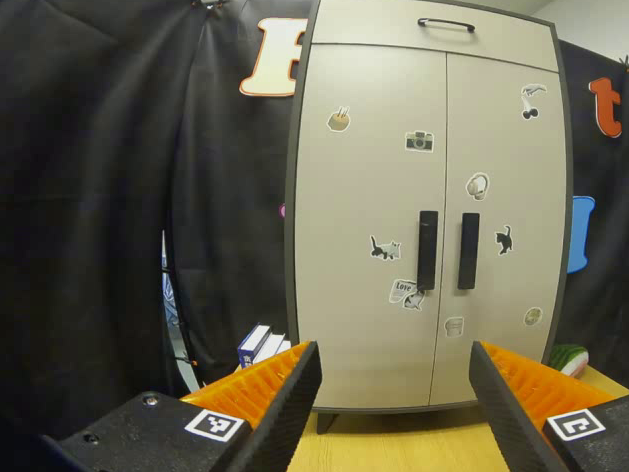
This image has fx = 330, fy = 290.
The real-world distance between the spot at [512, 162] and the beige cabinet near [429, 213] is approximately 7.3 inches.
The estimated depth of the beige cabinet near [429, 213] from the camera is 19.1 inches.
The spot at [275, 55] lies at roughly 31.7 inches from the camera.
